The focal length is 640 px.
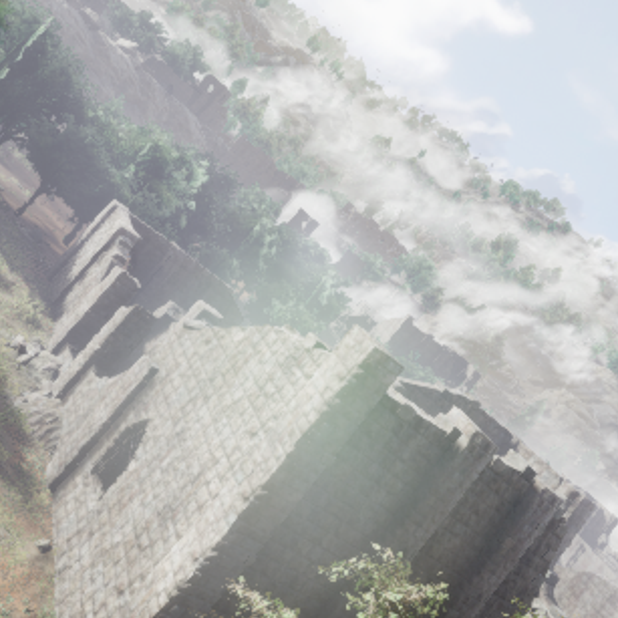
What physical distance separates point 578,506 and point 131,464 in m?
20.8

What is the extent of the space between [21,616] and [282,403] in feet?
31.9

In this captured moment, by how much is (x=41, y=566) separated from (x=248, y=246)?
53.6 metres

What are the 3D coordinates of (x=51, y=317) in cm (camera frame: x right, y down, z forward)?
(-1468, 13, 3837)

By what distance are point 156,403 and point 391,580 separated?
15.4 metres

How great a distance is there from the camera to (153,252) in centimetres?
4517

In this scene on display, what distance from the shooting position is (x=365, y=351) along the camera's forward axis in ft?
57.8

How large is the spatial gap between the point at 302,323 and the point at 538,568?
4518 centimetres

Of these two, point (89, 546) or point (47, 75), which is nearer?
point (89, 546)

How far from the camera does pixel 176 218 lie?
184 feet

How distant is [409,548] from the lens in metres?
21.1

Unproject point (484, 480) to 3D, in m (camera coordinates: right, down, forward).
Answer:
(5.64, 5.27, 21.74)

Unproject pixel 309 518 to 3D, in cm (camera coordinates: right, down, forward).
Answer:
(4, 567, 1959)

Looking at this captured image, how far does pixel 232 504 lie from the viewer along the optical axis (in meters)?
18.5

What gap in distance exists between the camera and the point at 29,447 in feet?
90.7

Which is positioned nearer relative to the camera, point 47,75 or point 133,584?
point 133,584

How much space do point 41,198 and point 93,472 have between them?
4237 centimetres

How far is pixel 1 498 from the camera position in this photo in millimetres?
23996

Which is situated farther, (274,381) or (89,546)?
(89,546)

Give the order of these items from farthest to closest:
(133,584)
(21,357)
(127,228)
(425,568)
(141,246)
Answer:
(141,246) → (127,228) → (21,357) → (425,568) → (133,584)

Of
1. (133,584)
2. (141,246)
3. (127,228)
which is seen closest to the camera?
(133,584)

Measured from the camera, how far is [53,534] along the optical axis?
985 inches

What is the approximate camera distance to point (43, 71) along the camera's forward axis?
46012mm
